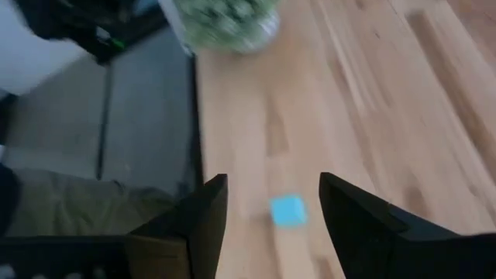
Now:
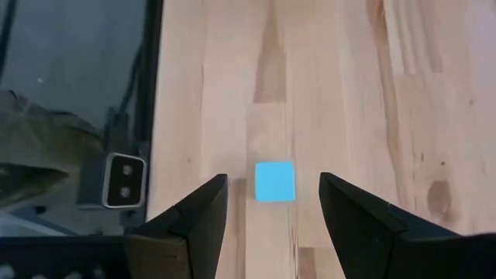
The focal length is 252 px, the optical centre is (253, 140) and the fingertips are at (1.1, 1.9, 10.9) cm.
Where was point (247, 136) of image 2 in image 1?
[266, 181]
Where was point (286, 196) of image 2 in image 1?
[298, 220]
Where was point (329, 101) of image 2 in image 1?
[319, 146]
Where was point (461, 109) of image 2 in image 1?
[416, 130]
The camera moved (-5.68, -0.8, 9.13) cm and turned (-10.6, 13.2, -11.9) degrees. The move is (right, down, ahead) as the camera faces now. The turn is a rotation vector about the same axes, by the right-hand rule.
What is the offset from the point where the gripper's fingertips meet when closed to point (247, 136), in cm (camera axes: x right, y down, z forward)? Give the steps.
Match in image 1: (266, 181)
Lens distortion: small
Without the rotation = (266, 181) rotated by (10.6, -13.2, 11.9) degrees = (204, 130)
Parallax in x = 204 - 247 = -43 px
Pixels from centre = 204 - 253 = -49 px
Depth = (focal length · move right - pixels from centre · move ahead) / parallax = (252 · (-5.68) - (-49) · 9.13) / (-43) = (-1431.36 - (-447.37)) / (-43) = -983.99 / (-43) = 22.9 cm
Right of the camera = (x - centre x) · depth / focal length = (247 - 253) · 22.9 / 252 = -0.5 cm
Down from the camera = (y - centre y) · depth / focal length = (136 - 140) · 22.9 / 252 = -0.4 cm
From the fingertips = (right, down, depth) - fingertips = (-0.5, -0.4, 22.9) - (1.1, 1.9, 10.9) = (-1.6, -2.3, 12.0) cm
If I closed now, would that point be between the fingertips? no
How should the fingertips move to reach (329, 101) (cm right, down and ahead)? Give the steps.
Match in image 1: (319, 146)
Lens distortion: small
Without the rotation = (319, 146) rotated by (10.6, -13.2, 11.9) degrees = (262, 107)
Parallax in x = 262 - 329 = -67 px
Pixels from centre = 262 - 253 = 9 px
Depth = (focal length · move right - pixels from centre · move ahead) / parallax = (252 · (-5.68) - 9 · 9.13) / (-67) = (-1431.36 - 82.17) / (-67) = -1513.53 / (-67) = 22.6 cm
Right of the camera = (x - centre x) · depth / focal length = (329 - 253) · 22.6 / 252 = 6.8 cm
Down from the camera = (y - centre y) · depth / focal length = (101 - 140) · 22.6 / 252 = -3.5 cm
From the fingertips = (right, down, depth) - fingertips = (6.8, -3.5, 22.6) - (1.1, 1.9, 10.9) = (5.7, -5.4, 11.7) cm
If I closed now, would that point be between the fingertips? no
